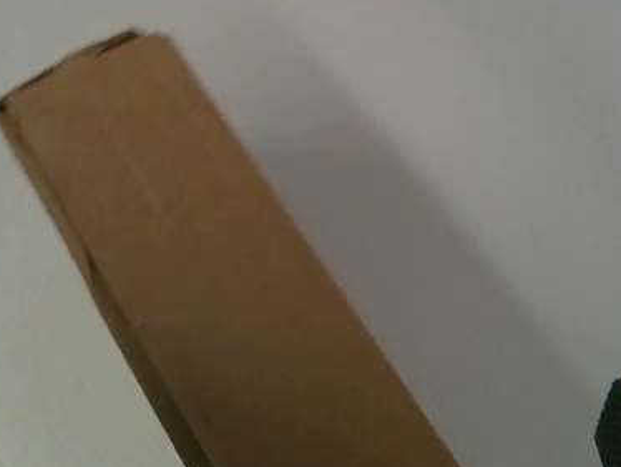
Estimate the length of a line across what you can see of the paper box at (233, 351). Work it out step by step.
True size ≈ 4.3 cm
Endpoints: (152, 407), (334, 284)
Apparent size = sqrt((334 - 152)^2 + (407 - 284)^2) = 220 px
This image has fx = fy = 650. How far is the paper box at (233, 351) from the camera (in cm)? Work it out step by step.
Depth = focal length * true size / apparent size = 650 * 4.3 / 220 = 12.7 cm
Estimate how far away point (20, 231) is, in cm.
24.5
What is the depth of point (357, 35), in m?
0.270
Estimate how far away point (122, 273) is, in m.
0.130
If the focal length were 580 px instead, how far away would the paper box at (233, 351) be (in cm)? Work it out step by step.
Depth = focal length * true size / apparent size = 580 * 4.3 / 220 = 11.3 cm
